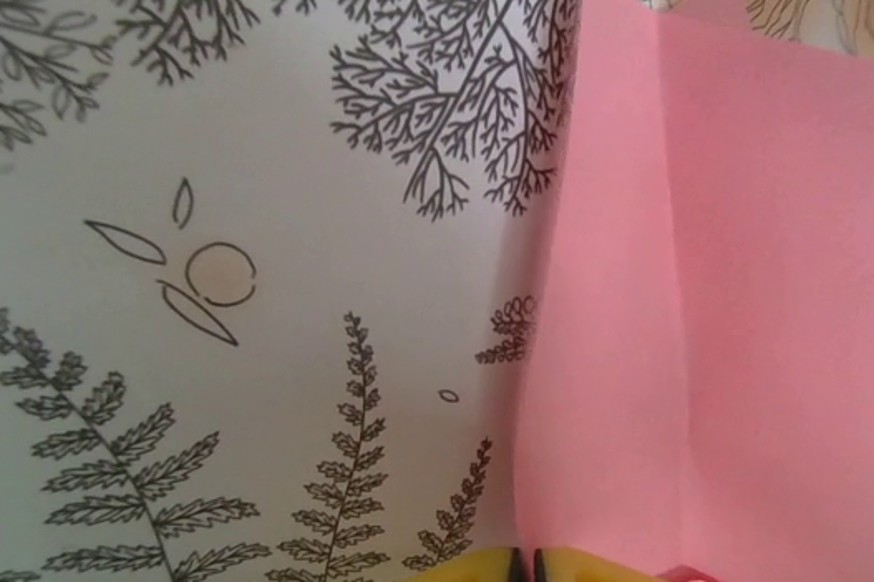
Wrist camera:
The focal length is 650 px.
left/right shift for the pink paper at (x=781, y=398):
Right: 4.1cm
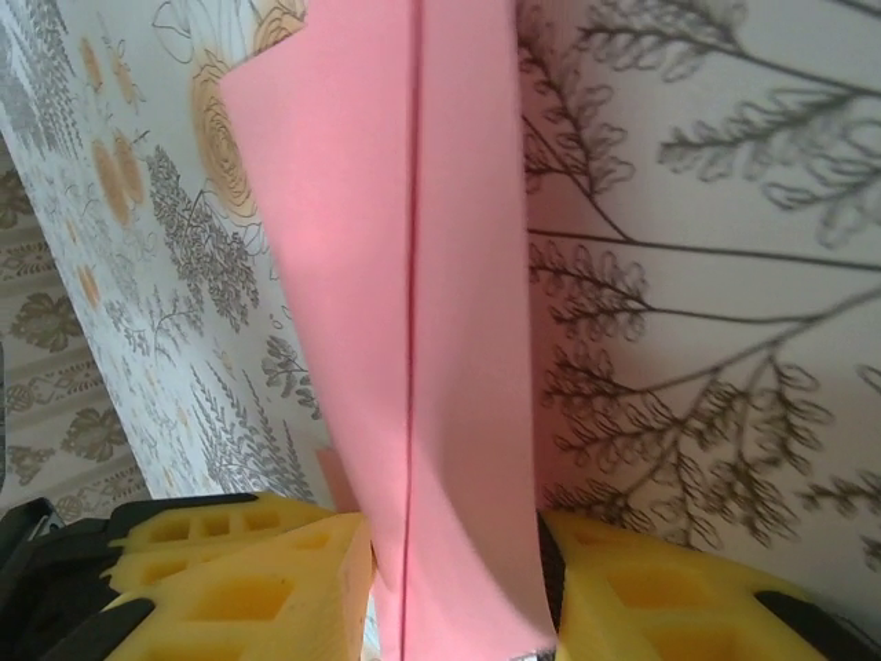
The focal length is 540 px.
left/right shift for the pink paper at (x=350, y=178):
Left: 1.8cm
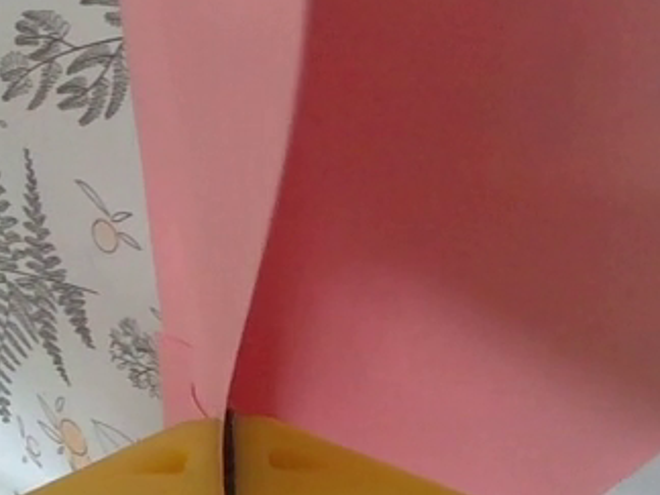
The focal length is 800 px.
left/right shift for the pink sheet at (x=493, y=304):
Right: 3.7cm
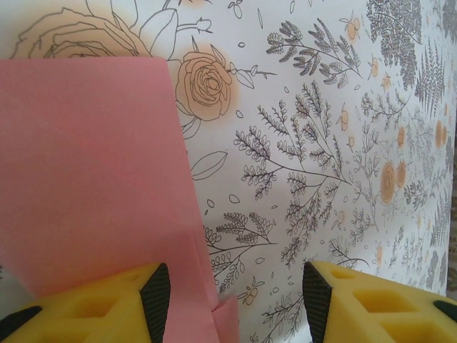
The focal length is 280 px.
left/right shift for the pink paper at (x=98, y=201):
Left: 4.0cm
